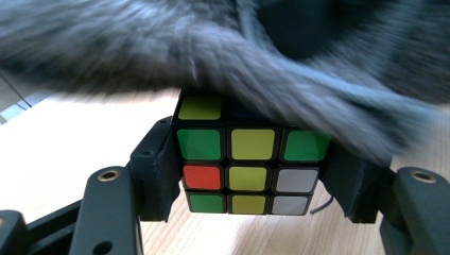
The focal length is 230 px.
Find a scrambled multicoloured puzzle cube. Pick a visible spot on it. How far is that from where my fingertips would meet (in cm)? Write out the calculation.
Where the fingertips would meet: at (245, 131), depth ~ 11.2 cm
Scrambled multicoloured puzzle cube: at (252, 159), depth ~ 8.9 cm
Forward = object depth - fingertip depth = 8.9 - 11.2 = -2.3 cm
Right of the fingertips ~ 0.1 cm
Down from the fingertips ~ 1.1 cm
Straight-line distance = sqrt(forward**2 + right**2 + down**2) = sqrt((-2.3)**2 + 0.1**2 + 1.1**2) = 2.6 cm
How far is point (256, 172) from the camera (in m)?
0.091
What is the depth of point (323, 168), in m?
0.087
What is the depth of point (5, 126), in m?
0.368
